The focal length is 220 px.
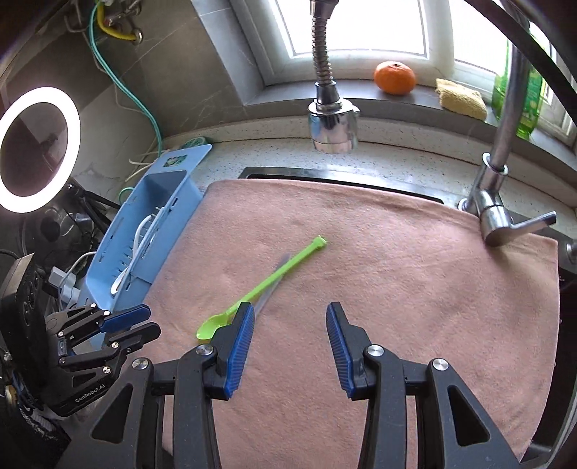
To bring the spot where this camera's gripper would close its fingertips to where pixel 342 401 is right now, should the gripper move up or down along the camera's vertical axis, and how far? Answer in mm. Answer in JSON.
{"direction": "down", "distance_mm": 93}

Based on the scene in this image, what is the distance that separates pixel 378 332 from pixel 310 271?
0.297ft

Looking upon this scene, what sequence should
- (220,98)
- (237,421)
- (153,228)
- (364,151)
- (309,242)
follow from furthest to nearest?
(220,98) → (364,151) → (153,228) → (309,242) → (237,421)

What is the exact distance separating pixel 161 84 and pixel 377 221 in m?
0.578

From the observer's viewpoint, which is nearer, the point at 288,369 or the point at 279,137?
the point at 288,369

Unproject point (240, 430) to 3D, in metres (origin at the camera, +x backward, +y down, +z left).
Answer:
(-0.163, 0.176, 0.048)

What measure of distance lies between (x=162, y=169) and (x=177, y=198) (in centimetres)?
11.8

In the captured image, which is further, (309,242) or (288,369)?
(309,242)

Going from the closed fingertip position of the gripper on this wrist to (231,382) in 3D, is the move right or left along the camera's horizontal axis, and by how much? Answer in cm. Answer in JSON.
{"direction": "left", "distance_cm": 2.2}

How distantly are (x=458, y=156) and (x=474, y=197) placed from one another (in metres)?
0.144

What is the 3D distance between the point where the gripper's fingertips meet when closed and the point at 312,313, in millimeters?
81

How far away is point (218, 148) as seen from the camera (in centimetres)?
48.8

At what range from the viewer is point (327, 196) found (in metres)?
0.265

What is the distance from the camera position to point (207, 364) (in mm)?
70

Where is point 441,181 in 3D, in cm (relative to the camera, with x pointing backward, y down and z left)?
(-27.7, -10.8, -23.6)

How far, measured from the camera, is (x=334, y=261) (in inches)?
8.80

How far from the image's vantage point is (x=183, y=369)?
0.065m

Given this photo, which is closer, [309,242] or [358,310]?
[358,310]

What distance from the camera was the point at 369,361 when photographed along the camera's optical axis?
0.073 metres

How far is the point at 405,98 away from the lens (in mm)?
270

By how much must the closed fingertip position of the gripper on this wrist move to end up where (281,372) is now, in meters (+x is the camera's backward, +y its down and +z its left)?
(-0.055, 0.076, 0.009)

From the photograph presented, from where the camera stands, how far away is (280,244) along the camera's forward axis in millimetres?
254

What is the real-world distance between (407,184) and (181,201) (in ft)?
1.126

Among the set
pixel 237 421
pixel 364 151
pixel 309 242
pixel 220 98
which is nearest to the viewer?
pixel 237 421

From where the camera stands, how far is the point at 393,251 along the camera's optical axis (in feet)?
0.680

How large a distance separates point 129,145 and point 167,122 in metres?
0.133

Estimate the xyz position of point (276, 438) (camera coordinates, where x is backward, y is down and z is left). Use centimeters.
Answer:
(-15.1, 17.3, 1.3)
